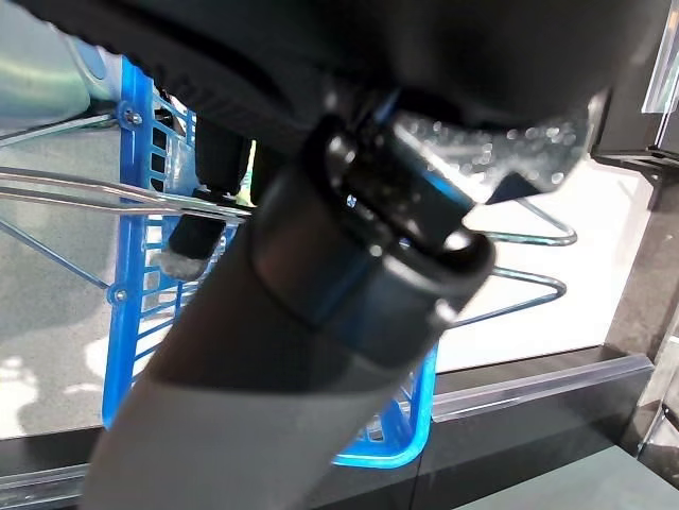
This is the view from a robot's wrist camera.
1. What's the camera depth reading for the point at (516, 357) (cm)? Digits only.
89.3
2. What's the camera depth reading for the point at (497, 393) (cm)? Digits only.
73.0
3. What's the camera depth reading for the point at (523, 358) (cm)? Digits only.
90.8
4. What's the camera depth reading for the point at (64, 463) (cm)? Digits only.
46.2
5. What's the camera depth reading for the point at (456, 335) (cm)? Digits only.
77.8
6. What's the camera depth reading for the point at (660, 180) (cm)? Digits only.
90.7
